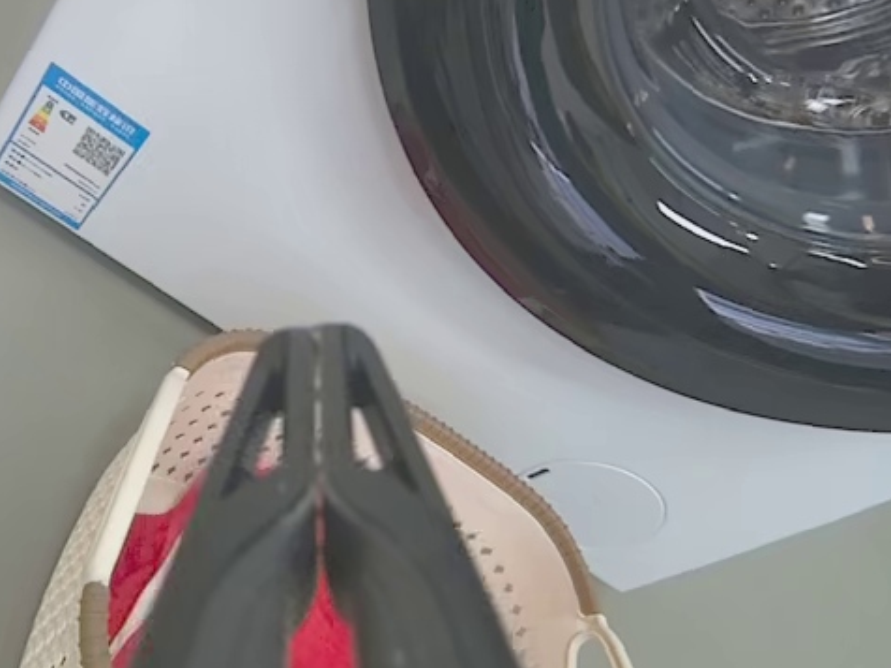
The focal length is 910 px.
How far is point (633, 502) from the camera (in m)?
0.621
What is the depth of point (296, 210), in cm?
52.3
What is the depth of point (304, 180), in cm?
50.8
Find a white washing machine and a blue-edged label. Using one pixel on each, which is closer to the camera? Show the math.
White washing machine: pixel (794, 4), depth ≈ 40.0 cm
Blue-edged label: pixel (72, 145), depth ≈ 53.3 cm
Comparison: 40.0 < 53.3
Closer: white washing machine
